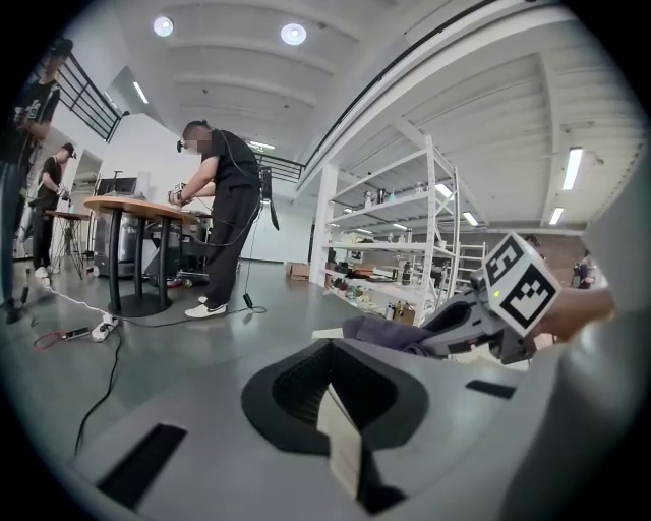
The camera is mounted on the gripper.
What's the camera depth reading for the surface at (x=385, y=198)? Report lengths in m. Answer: around 1.61 m
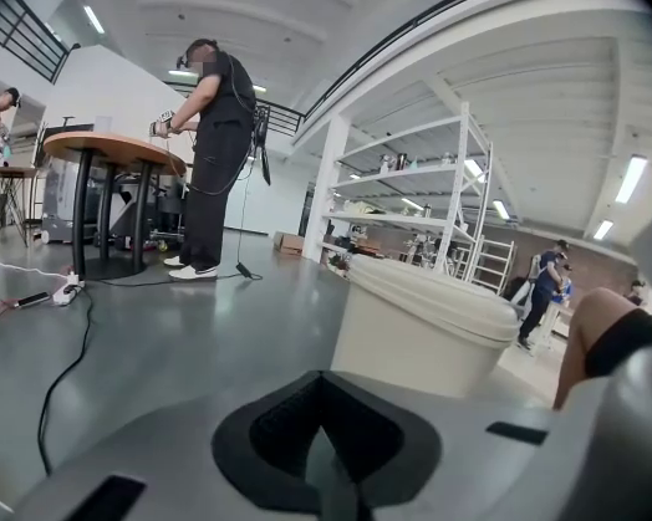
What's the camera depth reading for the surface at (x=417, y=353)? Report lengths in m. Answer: around 0.21 m
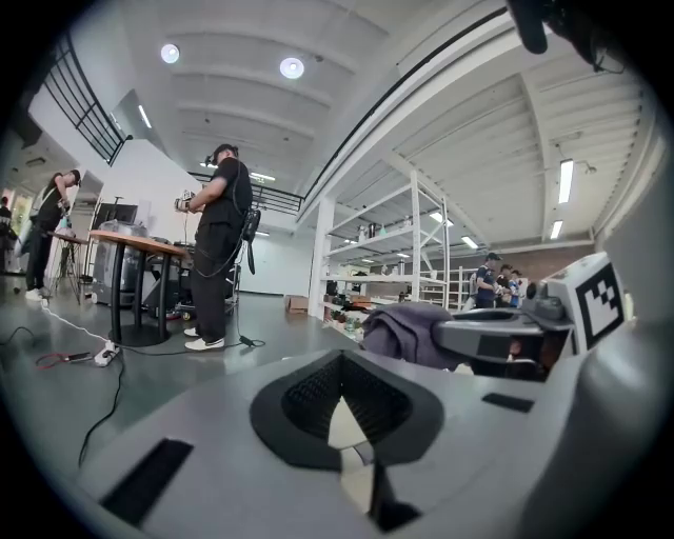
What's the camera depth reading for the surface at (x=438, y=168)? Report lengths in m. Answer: around 2.12 m
